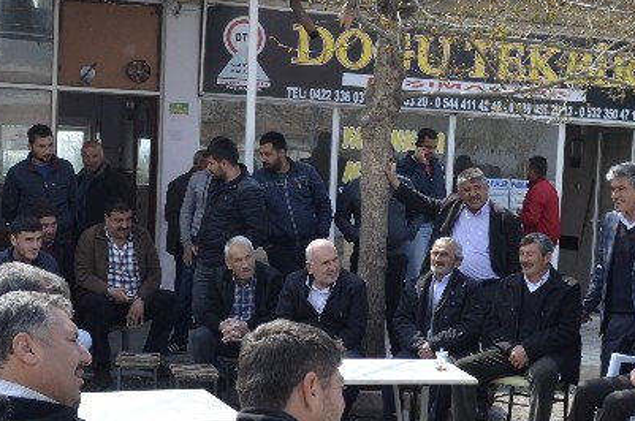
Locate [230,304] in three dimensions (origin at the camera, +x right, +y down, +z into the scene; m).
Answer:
(-0.59, 0.64, 9.67)

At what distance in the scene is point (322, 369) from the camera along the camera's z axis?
3294 mm

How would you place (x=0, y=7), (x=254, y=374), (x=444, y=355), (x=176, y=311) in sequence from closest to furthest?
(x=254, y=374) → (x=444, y=355) → (x=176, y=311) → (x=0, y=7)

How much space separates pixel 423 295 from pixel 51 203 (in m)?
3.50

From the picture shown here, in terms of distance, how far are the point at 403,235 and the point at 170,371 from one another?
3872mm

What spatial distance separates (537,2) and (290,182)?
8.79ft

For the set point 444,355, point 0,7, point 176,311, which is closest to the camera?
point 444,355

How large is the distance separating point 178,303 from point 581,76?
12.1 ft

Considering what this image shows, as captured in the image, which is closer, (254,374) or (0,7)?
(254,374)

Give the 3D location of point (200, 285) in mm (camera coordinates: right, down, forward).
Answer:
(-804, 518, 9821)

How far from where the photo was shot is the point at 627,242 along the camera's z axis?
352 inches

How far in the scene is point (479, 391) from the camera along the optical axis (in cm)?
880

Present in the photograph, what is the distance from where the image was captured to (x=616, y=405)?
7.64 meters

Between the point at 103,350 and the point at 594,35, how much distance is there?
4240mm

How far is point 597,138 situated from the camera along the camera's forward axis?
53.5 ft

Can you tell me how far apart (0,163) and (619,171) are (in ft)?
21.4

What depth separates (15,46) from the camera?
13.4m

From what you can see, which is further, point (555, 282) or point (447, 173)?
point (447, 173)

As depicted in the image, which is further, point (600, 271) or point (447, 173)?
point (447, 173)

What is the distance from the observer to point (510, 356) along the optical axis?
8646 millimetres

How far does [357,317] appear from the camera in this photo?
9.09 m

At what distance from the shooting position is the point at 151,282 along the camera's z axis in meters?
11.0

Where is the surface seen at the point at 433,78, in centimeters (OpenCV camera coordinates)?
(118, -135, 1451)
